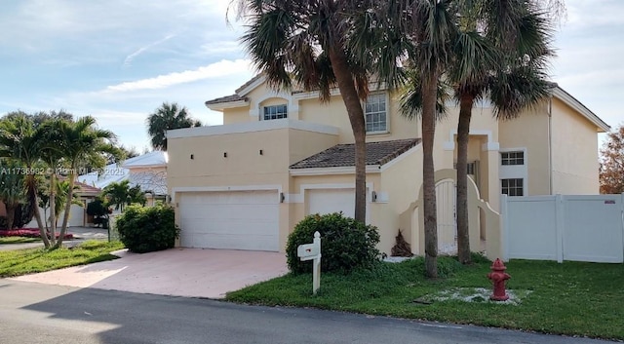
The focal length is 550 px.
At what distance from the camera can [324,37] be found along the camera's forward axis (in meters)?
12.8

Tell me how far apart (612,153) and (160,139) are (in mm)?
30593

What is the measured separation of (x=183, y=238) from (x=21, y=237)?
1305cm

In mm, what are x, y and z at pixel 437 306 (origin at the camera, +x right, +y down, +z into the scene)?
(2229, 2394, 9789)

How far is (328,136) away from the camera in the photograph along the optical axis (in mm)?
20344

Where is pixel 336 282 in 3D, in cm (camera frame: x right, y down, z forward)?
(52, 232, 1157)

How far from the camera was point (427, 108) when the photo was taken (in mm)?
12617

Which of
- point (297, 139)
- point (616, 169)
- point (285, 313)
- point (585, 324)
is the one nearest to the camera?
point (585, 324)

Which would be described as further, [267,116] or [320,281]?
[267,116]

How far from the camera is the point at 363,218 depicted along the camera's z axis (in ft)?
43.5

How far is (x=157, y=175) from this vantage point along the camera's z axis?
107 ft

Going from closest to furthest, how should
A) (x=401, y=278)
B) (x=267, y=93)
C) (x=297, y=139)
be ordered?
(x=401, y=278) < (x=297, y=139) < (x=267, y=93)

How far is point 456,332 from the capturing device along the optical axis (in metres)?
8.23

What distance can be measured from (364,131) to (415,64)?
224cm

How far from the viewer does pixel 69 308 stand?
10.6m

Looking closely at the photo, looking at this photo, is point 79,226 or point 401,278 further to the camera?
point 79,226

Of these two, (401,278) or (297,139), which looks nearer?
(401,278)

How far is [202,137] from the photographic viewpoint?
20.3 m

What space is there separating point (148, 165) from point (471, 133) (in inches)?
830

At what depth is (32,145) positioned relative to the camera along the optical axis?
20562mm

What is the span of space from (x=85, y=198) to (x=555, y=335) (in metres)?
37.4

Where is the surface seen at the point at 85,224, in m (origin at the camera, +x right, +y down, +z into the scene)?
(-16.29, 3.78, 39.53)

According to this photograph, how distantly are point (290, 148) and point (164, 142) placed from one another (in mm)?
22674
